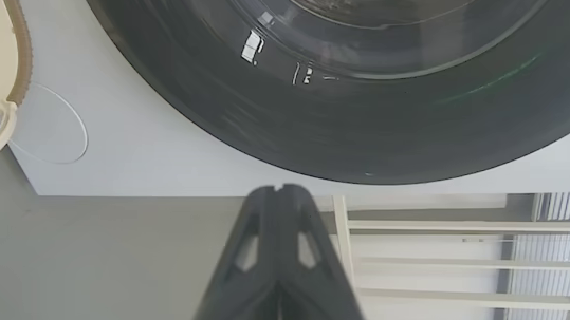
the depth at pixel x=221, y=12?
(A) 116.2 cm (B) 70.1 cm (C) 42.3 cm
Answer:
(C)
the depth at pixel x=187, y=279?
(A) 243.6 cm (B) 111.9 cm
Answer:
(B)
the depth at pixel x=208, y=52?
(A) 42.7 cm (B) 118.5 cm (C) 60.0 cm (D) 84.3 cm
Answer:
(A)
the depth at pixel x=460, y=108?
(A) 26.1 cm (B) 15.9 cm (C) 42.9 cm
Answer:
(C)
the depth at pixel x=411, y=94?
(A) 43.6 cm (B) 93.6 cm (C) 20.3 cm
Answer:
(A)
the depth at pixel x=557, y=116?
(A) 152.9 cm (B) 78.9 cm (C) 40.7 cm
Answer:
(C)
